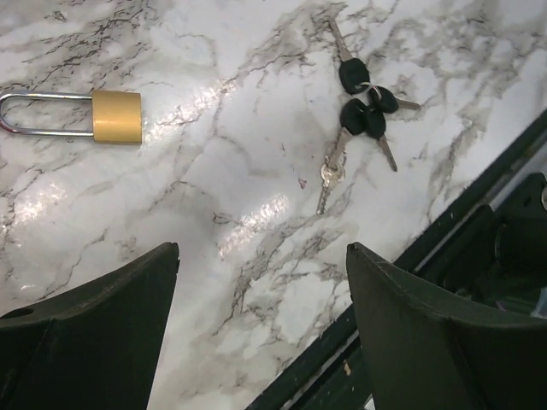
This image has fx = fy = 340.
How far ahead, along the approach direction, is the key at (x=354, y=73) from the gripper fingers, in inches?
7.0in
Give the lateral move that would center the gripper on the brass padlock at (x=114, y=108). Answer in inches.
3.4in left
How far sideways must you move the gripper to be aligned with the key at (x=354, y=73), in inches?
2.8in right
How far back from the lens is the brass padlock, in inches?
7.5in
